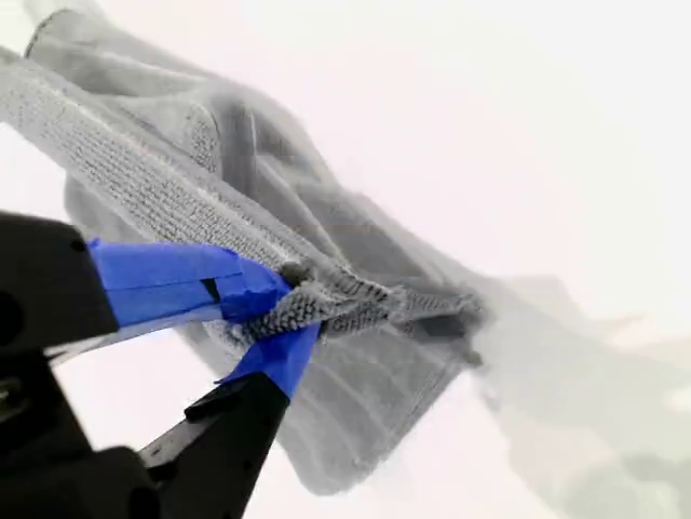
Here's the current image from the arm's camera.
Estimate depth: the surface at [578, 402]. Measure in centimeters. 18.7
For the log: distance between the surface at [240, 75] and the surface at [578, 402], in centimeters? 20.7
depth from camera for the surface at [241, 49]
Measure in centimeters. 23.4
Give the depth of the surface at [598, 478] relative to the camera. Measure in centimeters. 18.9
